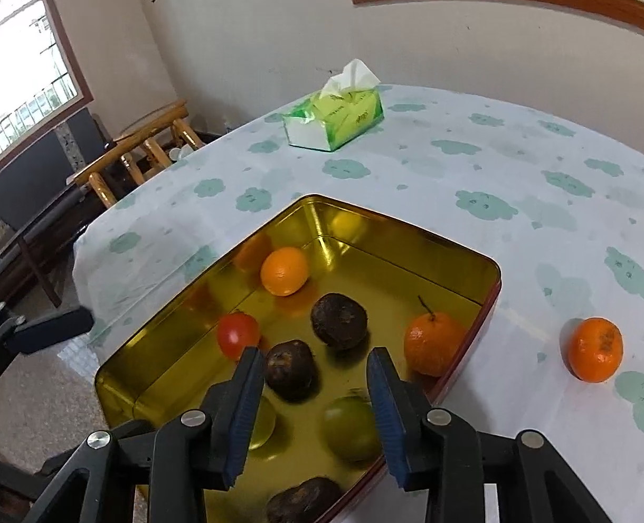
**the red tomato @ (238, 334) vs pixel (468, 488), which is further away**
The red tomato @ (238, 334).

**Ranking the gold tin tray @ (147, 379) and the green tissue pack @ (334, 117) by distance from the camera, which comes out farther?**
The green tissue pack.

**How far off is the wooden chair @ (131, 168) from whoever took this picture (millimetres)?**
790 millimetres.

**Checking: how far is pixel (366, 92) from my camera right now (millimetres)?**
452 millimetres.

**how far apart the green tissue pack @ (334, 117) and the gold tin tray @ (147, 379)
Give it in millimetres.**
385 millimetres.

